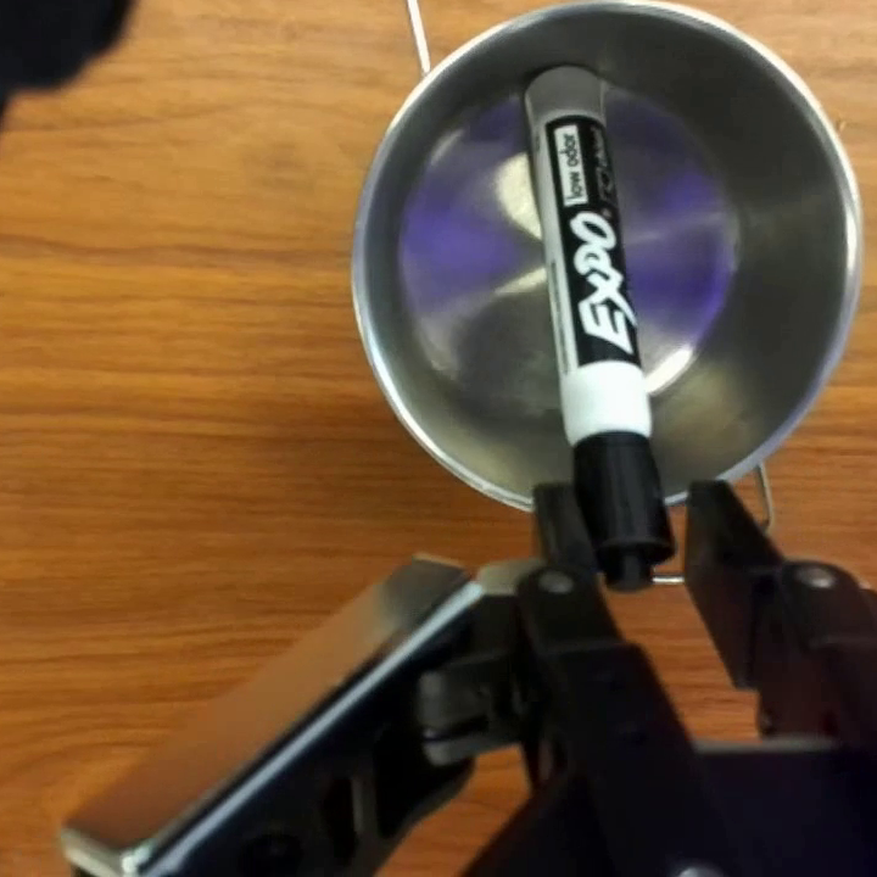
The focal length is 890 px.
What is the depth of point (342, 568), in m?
0.260
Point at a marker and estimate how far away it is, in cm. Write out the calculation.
Position in the image: (605, 406)
Edges: (554, 334), (636, 321)
Span in the image = √((636 - 554)² + (334 - 321)²) = 83 px
Actual span ≈ 1.6 cm
Distance from the camera = focal length · actual span / span in the image = 890 · 1.6 / 83 = 17.2 cm
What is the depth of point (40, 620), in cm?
26.3
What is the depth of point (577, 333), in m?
0.176
